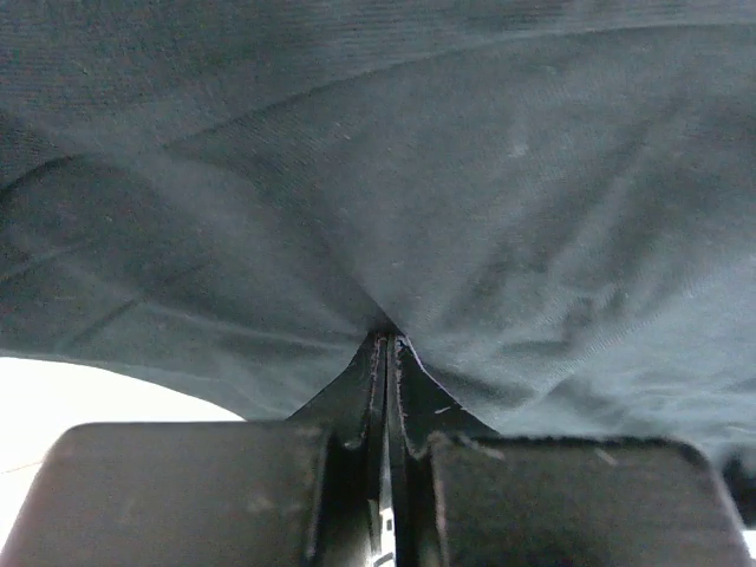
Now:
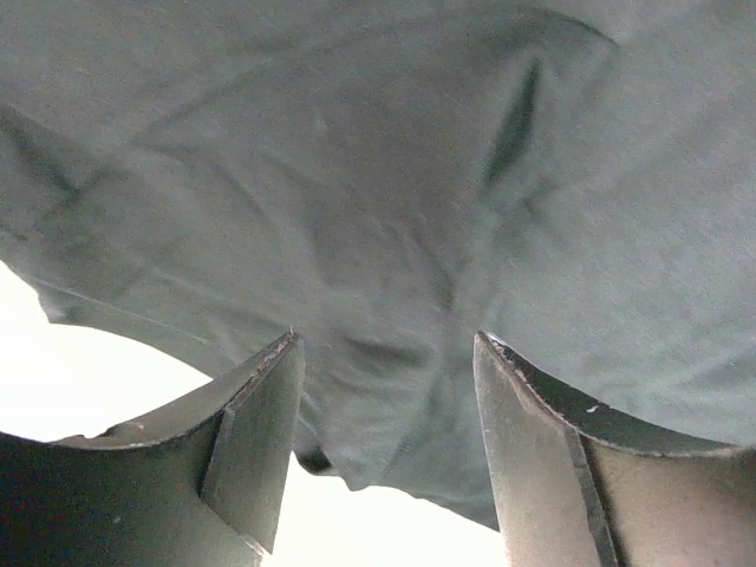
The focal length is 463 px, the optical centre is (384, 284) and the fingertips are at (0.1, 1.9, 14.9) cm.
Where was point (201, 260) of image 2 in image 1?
[227, 290]
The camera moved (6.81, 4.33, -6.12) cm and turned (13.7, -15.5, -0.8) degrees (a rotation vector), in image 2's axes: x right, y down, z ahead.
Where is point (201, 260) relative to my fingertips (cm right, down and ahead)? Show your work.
Same point in image 1: (227, 290)
Lens distortion: small
Corrected for the turn = (227, 290) rotated by (-13.7, 15.5, 0.8) degrees = (355, 399)
Disparity in x = 355 − 201 = 154 px
Pixels from centre = 355 − 384 = -29 px
Depth = (focal length × move right − pixels from centre × move ahead) ÷ disparity = (463 × 6.81 − (-29) × (-6.12)) ÷ 154 = (3153.03 − 177.48) ÷ 154 = 2975.55 ÷ 154 = 19.3 cm
Right of the camera = (x − centre x) × depth ÷ focal length = (201 − 384) × 19.3 ÷ 463 = -7.6 cm
Down from the camera = (y − centre y) × depth ÷ focal length = (260 − 284) × 19.3 ÷ 463 = -1.0 cm
From the fingertips = (right, down, depth) − fingertips = (-7.6, -1.0, 19.3) − (0.1, 1.9, 14.9) = (-7.7, -2.9, 4.4) cm
Between the fingers? no
